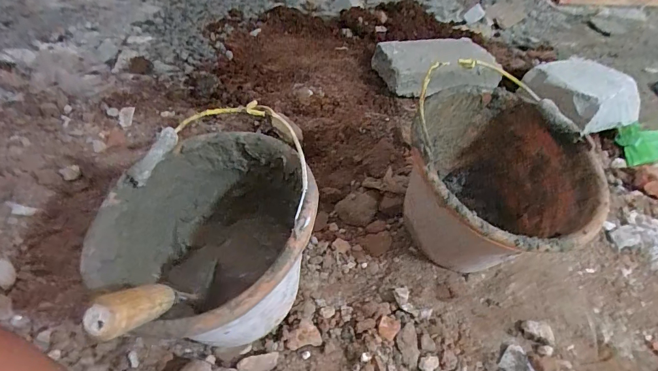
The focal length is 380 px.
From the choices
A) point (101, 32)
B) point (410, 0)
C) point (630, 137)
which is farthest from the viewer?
point (410, 0)

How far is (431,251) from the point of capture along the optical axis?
623 millimetres

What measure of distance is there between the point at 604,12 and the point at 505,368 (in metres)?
1.521

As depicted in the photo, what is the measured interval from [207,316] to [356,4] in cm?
132.8

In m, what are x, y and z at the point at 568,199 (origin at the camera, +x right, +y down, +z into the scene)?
(0.357, 0.021, 0.561)

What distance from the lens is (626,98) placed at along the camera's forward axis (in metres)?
0.875

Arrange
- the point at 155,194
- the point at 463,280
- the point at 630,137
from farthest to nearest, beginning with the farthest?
1. the point at 630,137
2. the point at 463,280
3. the point at 155,194

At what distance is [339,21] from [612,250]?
101.6 centimetres

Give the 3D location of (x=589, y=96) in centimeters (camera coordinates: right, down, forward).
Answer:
(59.2, -20.1, 85.4)

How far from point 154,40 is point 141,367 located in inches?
40.28

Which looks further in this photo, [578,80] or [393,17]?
[393,17]

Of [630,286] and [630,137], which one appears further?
[630,137]

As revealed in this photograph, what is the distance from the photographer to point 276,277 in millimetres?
381

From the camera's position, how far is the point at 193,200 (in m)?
0.572

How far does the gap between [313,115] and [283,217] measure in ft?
1.376

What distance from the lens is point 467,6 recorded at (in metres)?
1.445

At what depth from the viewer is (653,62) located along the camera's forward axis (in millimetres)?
1189

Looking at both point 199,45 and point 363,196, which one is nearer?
point 363,196

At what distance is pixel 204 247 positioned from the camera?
58.8cm

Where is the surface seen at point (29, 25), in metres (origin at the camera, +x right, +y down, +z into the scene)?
(-0.923, -0.493, 1.158)

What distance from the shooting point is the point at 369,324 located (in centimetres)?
55.5

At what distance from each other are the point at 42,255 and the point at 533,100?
832mm

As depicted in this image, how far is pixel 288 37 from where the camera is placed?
1258mm
